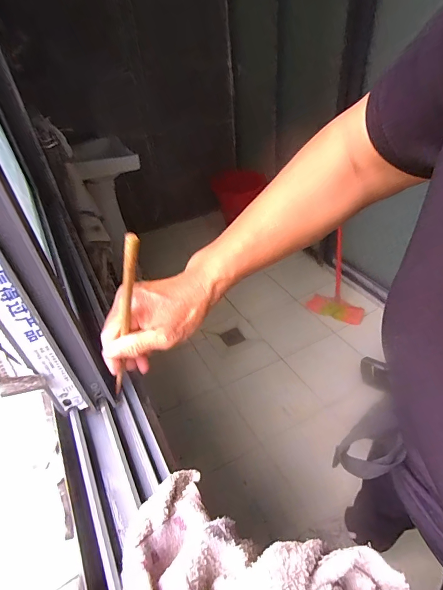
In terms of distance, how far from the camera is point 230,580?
198 millimetres

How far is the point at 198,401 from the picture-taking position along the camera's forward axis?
1331 millimetres

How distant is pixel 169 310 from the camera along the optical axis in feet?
1.008

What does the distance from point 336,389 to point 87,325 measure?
0.968m

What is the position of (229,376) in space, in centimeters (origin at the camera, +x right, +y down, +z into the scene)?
(4.5, 36.5, 143.4)

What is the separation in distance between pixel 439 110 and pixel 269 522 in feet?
3.681

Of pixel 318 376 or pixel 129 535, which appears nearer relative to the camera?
pixel 129 535

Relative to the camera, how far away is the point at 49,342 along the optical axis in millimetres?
322

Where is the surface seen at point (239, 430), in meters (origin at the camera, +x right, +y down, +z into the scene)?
(0.073, 0.525, 1.244)

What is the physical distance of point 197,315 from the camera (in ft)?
1.040

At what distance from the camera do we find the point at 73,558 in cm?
26.9

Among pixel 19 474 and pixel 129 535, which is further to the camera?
pixel 19 474

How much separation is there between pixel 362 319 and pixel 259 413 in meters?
0.760

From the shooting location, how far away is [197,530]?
25.8 centimetres

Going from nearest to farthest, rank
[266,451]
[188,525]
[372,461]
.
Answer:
[188,525]
[372,461]
[266,451]

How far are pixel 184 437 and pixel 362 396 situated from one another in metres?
0.698

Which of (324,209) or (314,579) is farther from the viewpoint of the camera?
(324,209)

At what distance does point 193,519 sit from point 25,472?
186 millimetres

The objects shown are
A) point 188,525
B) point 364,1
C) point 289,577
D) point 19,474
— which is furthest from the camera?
point 364,1

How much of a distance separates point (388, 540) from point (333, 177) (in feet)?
2.913

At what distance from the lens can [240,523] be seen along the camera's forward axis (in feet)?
3.251

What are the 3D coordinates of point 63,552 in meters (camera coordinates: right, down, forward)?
(-0.131, 0.218, 0.275)

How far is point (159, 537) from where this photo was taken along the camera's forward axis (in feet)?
0.805
